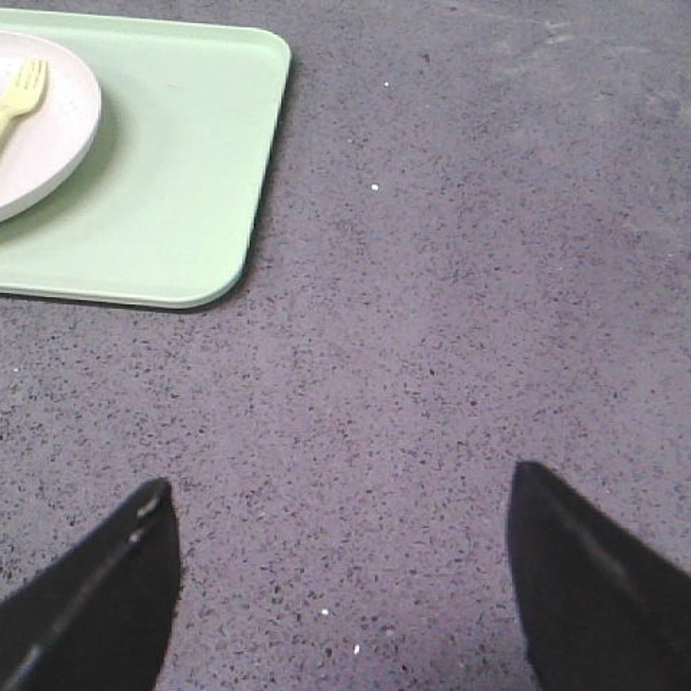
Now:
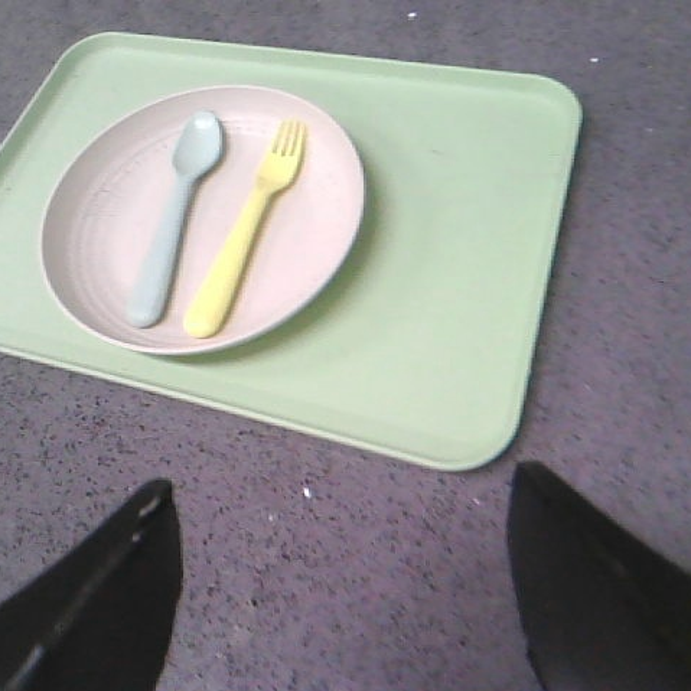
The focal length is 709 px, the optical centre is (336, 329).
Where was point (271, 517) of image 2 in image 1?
[17, 369]
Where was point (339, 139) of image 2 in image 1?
[80, 70]
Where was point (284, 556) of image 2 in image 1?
[31, 397]
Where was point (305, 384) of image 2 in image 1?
[50, 260]
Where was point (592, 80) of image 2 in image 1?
[302, 37]
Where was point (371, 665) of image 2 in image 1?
[117, 465]
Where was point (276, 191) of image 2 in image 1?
[18, 115]
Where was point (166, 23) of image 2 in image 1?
out of view
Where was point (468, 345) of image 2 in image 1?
[202, 220]
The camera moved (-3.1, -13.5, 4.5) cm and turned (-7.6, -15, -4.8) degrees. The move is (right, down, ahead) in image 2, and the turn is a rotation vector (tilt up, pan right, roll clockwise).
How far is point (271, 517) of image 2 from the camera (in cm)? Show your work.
Match in image 1: (17, 369)
Lens distortion: small
With the camera's turn undone = (17, 369) rotated by (7.6, 15, 4.8) degrees = (222, 257)
Shift in y = 257 - 517 = -260 px
Pixels from centre = 257 - 329 = -72 px
Depth = (focal length * move down - pixels from centre * move ahead) / shift = (709 * (-13.5) - (-72) * 4.5) / (-260) = (-9571.5 - (-324)) / (-260) = -9247.5 / (-260) = 35.6 cm
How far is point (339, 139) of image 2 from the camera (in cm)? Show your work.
Match in image 1: (80, 70)
Lens distortion: small
With the camera's turn undone = (80, 70) rotated by (7.6, 15, 4.8) degrees = (293, -38)
Shift in y = -38 - 139 = -177 px
Pixels from centre = -38 - 329 = -367 px
Depth = (focal length * move down - pixels from centre * move ahead) / shift = (709 * (-13.5) - (-367) * 4.5) / (-177) = (-9571.5 - (-1651.5)) / (-177) = -7920 / (-177) = 44.7 cm
